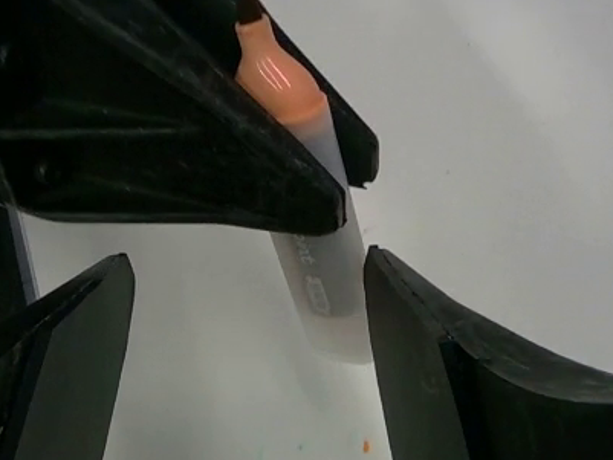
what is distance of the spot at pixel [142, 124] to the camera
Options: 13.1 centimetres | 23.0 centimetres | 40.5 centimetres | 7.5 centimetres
13.1 centimetres
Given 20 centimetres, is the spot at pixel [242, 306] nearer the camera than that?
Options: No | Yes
No
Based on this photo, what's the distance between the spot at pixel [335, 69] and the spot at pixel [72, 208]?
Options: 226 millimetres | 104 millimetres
226 millimetres
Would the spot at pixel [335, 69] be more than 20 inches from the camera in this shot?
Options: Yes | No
No
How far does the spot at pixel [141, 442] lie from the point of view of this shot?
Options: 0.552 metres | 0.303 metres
0.303 metres
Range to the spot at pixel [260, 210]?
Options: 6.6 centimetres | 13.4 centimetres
13.4 centimetres
